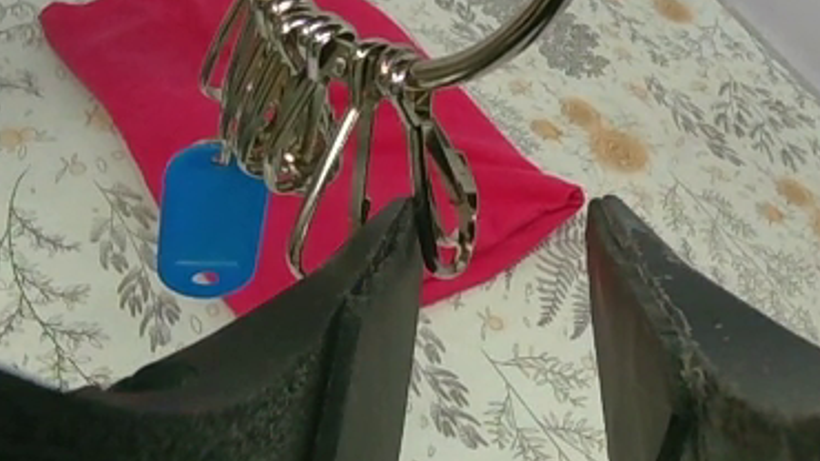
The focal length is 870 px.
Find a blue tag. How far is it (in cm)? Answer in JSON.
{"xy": [216, 205], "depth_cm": 18.6}
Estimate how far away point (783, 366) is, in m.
0.076
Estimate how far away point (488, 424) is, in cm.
43.7
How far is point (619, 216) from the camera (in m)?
0.131
